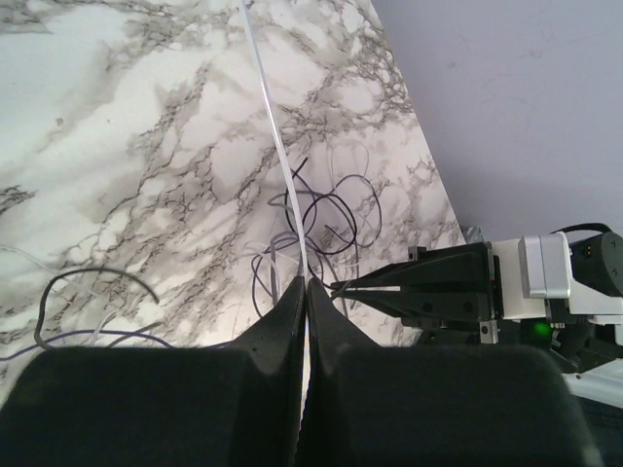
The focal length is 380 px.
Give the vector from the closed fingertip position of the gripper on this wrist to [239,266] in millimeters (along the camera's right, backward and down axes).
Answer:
(-61, -212, 12)

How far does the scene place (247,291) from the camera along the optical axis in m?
0.36

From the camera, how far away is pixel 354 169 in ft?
1.67

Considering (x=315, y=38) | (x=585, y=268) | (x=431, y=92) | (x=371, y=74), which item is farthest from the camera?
(x=431, y=92)

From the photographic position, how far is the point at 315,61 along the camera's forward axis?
48.1 cm

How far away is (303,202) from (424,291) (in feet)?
0.58

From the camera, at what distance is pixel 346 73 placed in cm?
52.2

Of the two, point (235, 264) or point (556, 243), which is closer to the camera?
point (556, 243)

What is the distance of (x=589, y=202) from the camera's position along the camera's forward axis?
0.65m

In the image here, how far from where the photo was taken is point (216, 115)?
36.5 cm

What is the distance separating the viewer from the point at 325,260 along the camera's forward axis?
445 mm

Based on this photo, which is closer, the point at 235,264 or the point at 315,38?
the point at 235,264

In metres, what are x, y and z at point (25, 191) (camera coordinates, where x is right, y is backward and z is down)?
(-0.190, -0.251, -0.029)

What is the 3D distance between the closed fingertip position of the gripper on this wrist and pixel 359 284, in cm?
19.0

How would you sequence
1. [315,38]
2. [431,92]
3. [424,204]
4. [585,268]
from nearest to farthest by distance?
1. [585,268]
2. [315,38]
3. [424,204]
4. [431,92]

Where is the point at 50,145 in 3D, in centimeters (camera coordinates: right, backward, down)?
(-18.3, -26.4, -6.3)

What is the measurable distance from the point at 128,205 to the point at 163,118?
0.09 meters

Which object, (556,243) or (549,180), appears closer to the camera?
(556,243)

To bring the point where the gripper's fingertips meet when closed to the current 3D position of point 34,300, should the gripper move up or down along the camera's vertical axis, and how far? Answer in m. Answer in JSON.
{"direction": "down", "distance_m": 0.025}

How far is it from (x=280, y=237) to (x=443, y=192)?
39.7 centimetres

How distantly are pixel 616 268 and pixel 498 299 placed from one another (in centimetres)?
9.3

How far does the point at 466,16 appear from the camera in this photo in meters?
0.61

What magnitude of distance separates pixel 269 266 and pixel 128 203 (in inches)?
5.74

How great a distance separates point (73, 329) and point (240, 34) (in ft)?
1.06

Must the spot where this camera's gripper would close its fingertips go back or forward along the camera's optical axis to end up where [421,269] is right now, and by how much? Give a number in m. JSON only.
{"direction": "forward", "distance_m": 0.167}

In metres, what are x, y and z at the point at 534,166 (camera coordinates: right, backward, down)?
(0.396, -0.669, -0.120)

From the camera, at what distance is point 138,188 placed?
30.4 cm
